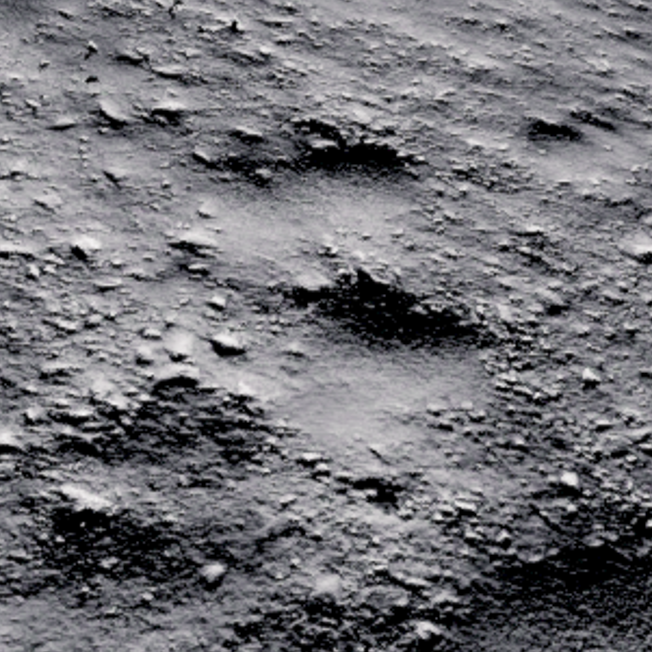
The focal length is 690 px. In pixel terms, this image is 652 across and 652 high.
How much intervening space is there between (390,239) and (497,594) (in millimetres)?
1529

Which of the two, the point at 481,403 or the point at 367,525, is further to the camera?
the point at 481,403

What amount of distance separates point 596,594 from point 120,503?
1.33 meters

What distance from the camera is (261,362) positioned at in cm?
231

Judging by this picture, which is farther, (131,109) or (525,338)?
(131,109)

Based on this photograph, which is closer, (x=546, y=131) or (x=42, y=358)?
(x=42, y=358)

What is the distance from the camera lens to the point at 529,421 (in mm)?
2293

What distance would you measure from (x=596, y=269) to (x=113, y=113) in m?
2.25

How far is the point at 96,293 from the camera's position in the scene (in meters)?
2.41

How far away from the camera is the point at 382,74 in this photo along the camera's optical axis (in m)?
3.99

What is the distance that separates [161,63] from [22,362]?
201 cm

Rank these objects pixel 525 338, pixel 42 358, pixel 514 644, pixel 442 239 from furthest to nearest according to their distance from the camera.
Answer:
pixel 442 239 → pixel 525 338 → pixel 42 358 → pixel 514 644

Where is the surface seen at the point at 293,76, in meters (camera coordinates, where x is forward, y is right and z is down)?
(3.76, -0.15, -1.32)

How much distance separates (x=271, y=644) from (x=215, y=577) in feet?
0.72

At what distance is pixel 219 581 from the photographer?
177 cm

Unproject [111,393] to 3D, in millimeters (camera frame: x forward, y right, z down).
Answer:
(2134, -610, 199)

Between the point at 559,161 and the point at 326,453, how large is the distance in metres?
2.38

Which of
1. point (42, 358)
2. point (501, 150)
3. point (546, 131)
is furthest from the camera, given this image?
point (546, 131)

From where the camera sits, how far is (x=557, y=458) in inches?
86.5

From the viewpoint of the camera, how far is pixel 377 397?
2274mm

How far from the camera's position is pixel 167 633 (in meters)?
1.67

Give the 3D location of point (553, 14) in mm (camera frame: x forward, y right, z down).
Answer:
(5359, 1835, -2489)

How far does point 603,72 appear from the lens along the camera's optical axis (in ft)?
15.4
